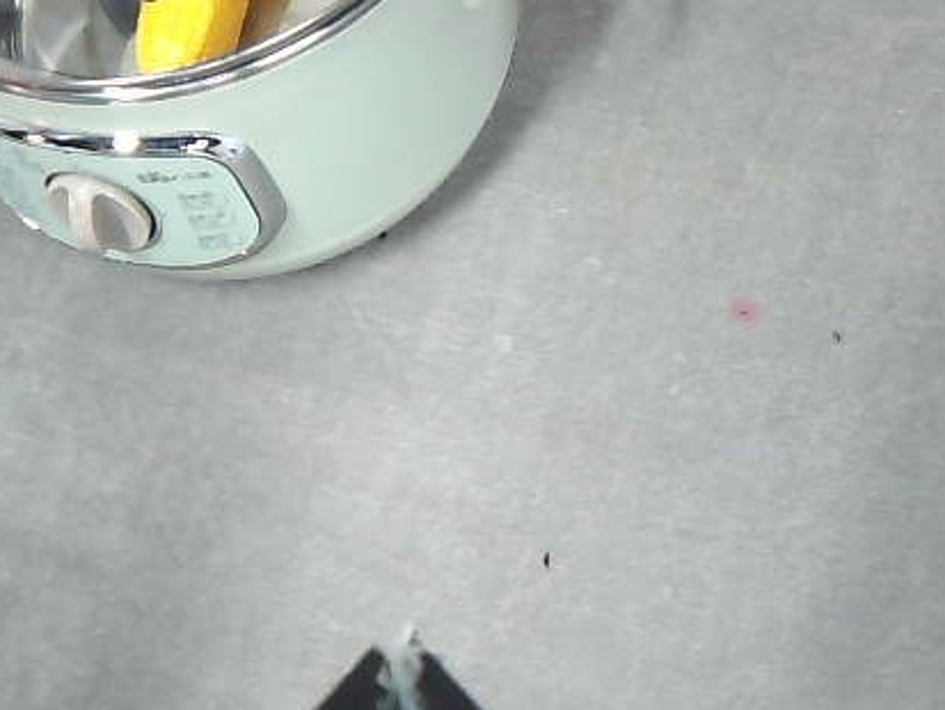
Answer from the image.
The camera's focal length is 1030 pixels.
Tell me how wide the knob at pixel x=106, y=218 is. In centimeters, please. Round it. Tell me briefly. 4cm or so.
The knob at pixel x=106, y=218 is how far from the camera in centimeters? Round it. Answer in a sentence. That's 38cm.
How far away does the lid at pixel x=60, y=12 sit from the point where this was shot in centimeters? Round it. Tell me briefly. 47cm, roughly.
